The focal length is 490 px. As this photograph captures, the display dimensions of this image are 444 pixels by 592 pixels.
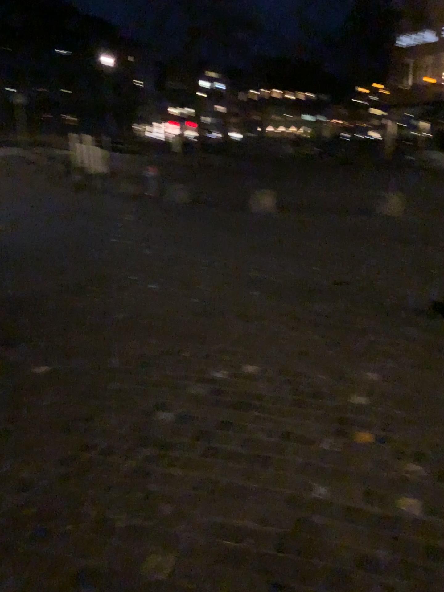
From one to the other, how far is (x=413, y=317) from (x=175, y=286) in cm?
204

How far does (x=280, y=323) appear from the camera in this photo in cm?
350

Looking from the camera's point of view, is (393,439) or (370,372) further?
(370,372)

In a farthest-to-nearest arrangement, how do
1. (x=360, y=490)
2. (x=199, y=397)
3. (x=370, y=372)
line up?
(x=370, y=372), (x=199, y=397), (x=360, y=490)

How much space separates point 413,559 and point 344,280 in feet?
10.4

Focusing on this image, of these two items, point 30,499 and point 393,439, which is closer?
point 30,499

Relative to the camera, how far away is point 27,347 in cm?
328

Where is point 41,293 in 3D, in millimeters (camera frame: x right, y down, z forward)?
(-1594, 37, 4359)

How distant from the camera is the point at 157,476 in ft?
6.42

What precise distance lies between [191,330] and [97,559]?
1978mm

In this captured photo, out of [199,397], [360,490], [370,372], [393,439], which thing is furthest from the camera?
[370,372]

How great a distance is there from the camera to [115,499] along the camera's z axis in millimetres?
1834

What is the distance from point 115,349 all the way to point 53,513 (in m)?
1.48

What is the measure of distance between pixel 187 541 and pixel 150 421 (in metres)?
0.79

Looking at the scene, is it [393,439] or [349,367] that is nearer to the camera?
[393,439]

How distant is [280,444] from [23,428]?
122 centimetres

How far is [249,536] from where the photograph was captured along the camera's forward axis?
1.64 metres

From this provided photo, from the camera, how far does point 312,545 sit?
62.7 inches

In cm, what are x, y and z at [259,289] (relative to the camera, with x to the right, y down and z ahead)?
(33, 0, 431)

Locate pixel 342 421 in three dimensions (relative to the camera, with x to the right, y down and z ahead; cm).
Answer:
(57, 61, 229)

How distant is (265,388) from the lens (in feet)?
8.59

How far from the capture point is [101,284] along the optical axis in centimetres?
458

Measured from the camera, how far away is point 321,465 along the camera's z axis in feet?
6.52
